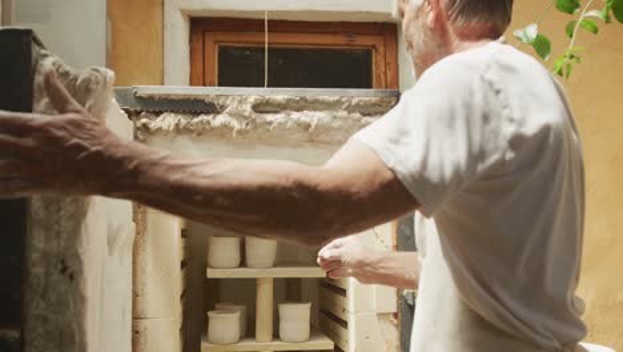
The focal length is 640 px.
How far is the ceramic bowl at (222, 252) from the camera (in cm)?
209.2
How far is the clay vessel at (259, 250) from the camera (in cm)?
210.3
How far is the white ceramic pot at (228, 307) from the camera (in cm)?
221.5
